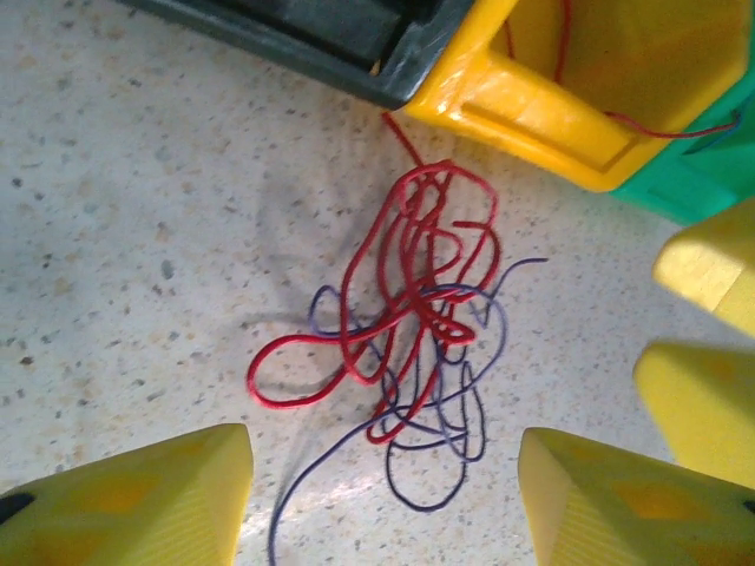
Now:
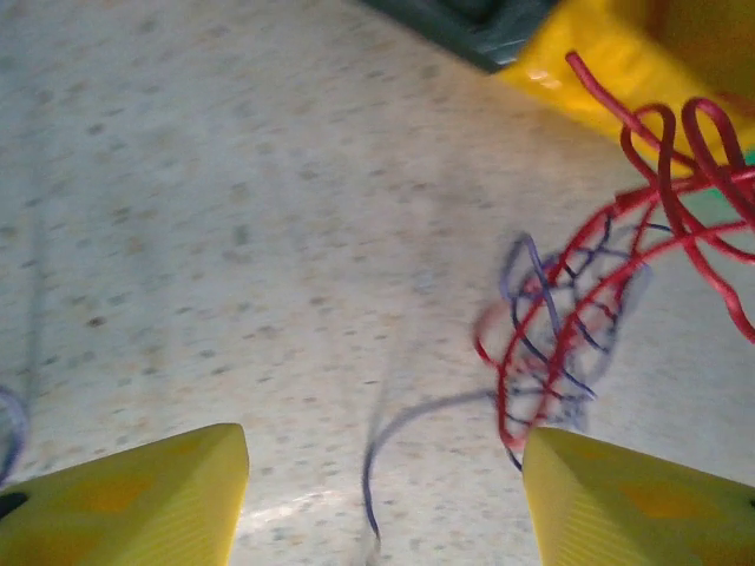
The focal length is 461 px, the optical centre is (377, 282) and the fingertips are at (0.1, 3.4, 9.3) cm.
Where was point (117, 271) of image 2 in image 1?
[46, 312]
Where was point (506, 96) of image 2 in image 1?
[418, 123]
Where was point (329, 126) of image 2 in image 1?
[249, 162]
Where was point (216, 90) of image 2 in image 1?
[134, 137]
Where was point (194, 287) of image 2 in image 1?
[122, 321]
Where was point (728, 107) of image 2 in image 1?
[619, 129]
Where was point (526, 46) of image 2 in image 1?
[424, 86]
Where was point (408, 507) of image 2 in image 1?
[350, 510]
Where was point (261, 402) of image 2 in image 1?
[196, 423]
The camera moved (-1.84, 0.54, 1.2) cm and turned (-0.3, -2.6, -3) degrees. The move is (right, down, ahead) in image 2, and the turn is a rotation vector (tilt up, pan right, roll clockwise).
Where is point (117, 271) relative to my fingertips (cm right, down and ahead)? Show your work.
Match in image 1: (46, 312)
Lens distortion: small
With the camera's turn undone = (46, 312) rotated by (0.3, 2.6, 3) degrees = (76, 292)
Parallax in x = 76 - 117 = -41 px
Pixels from centre = 76 - 377 = -301 px
Depth = (focal length × move right - pixels from centre × move ahead) / parallax = (461 × (-1.84) - (-301) × 1.2) / (-41) = (-848.24 - (-361.2)) / (-41) = -487.04 / (-41) = 11.9 cm
Right of the camera = (x - centre x) × depth / focal length = (117 - 377) × 11.9 / 461 = -6.7 cm
Down from the camera = (y - centre y) × depth / focal length = (271 - 282) × 11.9 / 461 = -0.3 cm
From the fingertips = (right, down, depth) - fingertips = (-6.7, -0.3, 11.9) - (0.1, 3.4, 9.3) = (-6.8, -3.7, 2.6) cm
Would closing now pinch that exact spot? no
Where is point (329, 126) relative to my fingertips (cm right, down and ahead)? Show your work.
Match in image 1: (249, 162)
Lens distortion: small
With the camera's turn undone = (249, 162) rotated by (0.3, 2.6, 3) degrees = (278, 155)
Parallax in x = 278 - 329 = -51 px
Pixels from centre = 278 - 377 = -99 px
Depth = (focal length × move right - pixels from centre × move ahead) / parallax = (461 × (-1.84) - (-99) × 1.2) / (-51) = (-848.24 - (-118.8)) / (-51) = -729.44 / (-51) = 14.3 cm
Right of the camera = (x - centre x) × depth / focal length = (329 - 377) × 14.3 / 461 = -1.5 cm
Down from the camera = (y - centre y) × depth / focal length = (126 - 282) × 14.3 / 461 = -4.8 cm
From the fingertips = (right, down, depth) - fingertips = (-1.5, -4.8, 14.3) - (0.1, 3.4, 9.3) = (-1.6, -8.2, 5.0) cm
Would closing now pinch that exact spot? no
